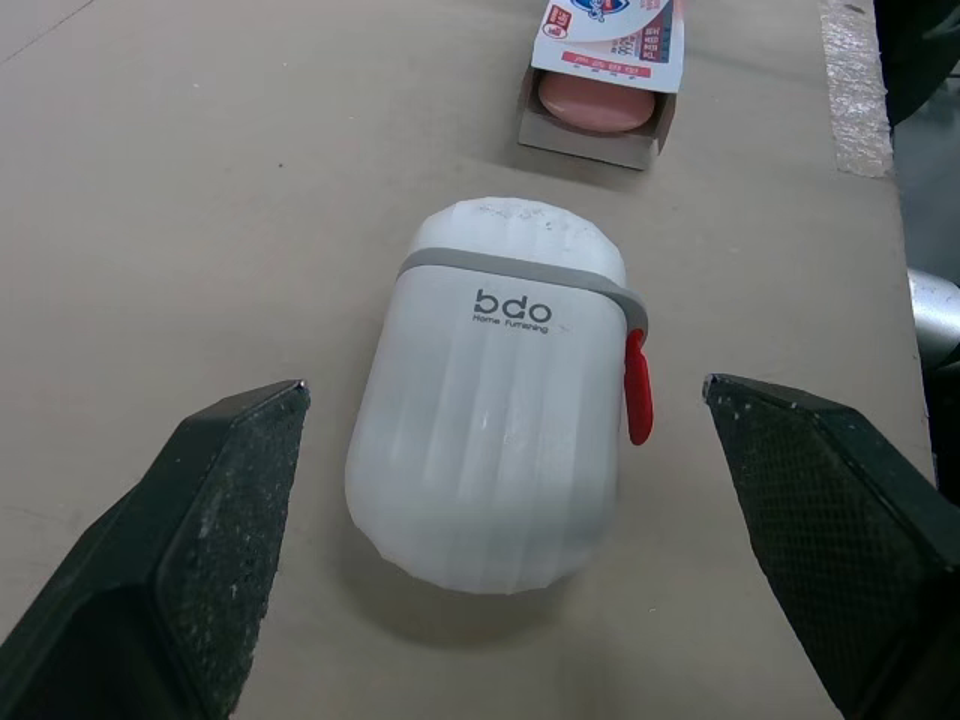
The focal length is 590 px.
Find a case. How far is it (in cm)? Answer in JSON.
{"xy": [491, 449], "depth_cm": 12.5}
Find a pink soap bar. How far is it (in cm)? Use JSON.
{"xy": [600, 104], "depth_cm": 22.8}
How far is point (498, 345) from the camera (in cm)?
13.7
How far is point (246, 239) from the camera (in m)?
0.208
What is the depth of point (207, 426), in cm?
7.2
